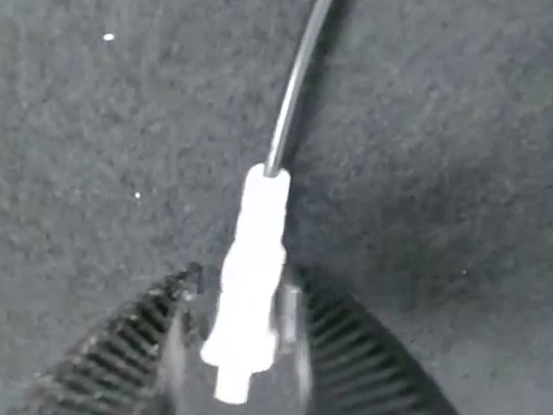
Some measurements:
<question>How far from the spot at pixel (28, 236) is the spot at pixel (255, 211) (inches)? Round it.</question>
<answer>2 inches.</answer>
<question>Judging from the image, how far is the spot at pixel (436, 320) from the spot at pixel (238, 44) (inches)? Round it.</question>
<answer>3 inches.</answer>
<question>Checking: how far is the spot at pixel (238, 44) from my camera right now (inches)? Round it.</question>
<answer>4 inches.</answer>
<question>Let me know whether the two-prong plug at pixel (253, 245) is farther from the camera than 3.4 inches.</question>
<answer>Yes.</answer>
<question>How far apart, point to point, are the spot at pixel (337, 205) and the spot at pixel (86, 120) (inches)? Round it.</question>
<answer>2 inches.</answer>
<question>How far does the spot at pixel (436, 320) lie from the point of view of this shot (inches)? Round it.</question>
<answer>5 inches.</answer>
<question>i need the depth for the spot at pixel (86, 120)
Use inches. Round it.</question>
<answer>4 inches.</answer>
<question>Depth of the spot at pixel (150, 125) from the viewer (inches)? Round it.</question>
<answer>4 inches.</answer>
